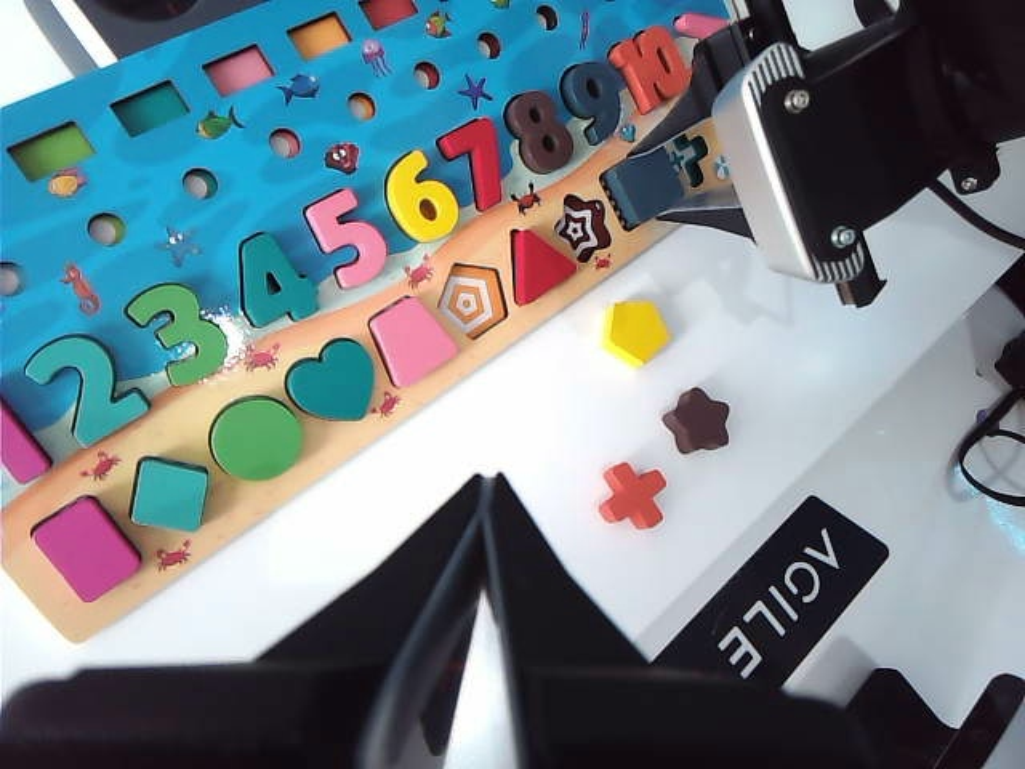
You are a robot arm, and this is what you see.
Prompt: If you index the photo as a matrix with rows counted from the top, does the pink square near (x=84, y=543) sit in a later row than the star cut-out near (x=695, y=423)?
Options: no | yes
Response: yes

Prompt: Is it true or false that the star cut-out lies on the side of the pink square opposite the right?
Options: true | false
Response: false

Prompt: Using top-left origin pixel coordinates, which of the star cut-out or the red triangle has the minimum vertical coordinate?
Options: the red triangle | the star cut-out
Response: the red triangle

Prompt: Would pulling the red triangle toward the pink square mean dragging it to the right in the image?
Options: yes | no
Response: no

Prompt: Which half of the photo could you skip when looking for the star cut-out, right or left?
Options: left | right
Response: left

